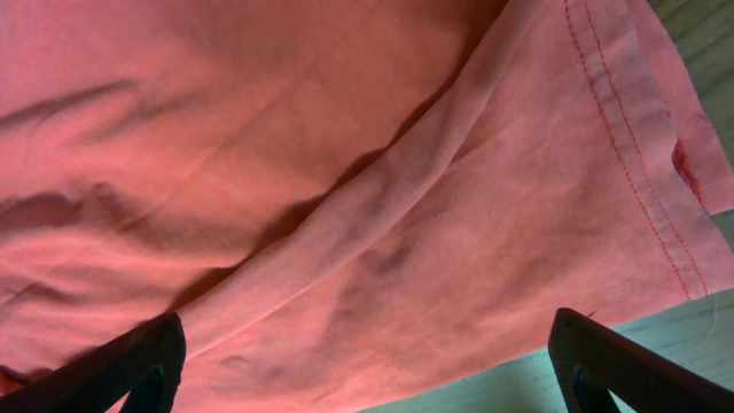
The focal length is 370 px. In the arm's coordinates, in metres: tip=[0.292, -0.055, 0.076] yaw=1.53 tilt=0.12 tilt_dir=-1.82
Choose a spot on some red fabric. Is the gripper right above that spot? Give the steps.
Red fabric: at (360, 178)
Spot straight below the gripper: (385, 217)
Error right in the picture ≈ -0.012 m
Error up in the picture ≈ 0.015 m
Picture right, in the arm's axes = (cos(yaw), sin(yaw)) = (cos(1.53), sin(1.53)) = (0.041, 0.999)
Picture up, in the arm's axes = (-sin(yaw), cos(yaw)) = (-0.999, 0.041)
Move = error right · picture right + error up · picture up = -0.012 · (0.041, 0.999) + 0.015 · (-0.999, 0.041) = (-0.015, -0.011) m
Goal = tip + move = (0.292, -0.055) + (-0.015, -0.011) = (0.277, -0.066) m
Length of the move = √((-0.015)² + (-0.011)²) = 0.019 m
Lined up (within 0.02 m)? 0.019 < 0.02, so yes
